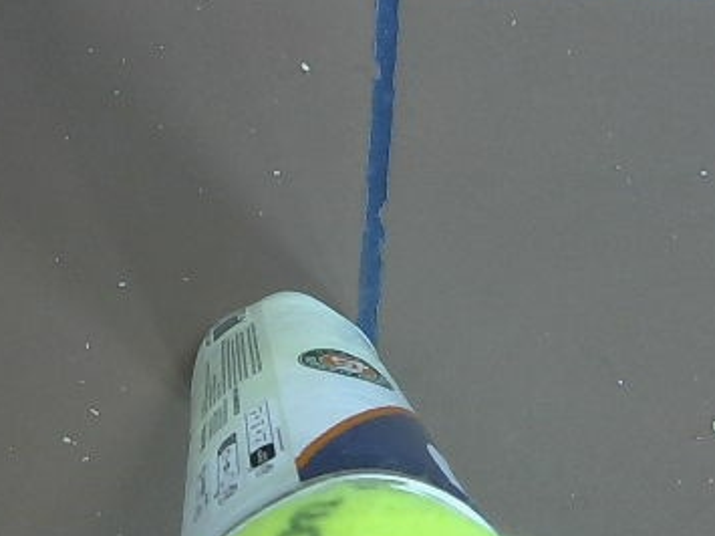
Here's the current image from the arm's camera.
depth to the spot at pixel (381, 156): 15.4 inches
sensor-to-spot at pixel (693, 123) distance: 16.2 inches
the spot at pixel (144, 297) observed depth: 15.2 inches
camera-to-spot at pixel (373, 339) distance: 15.9 inches
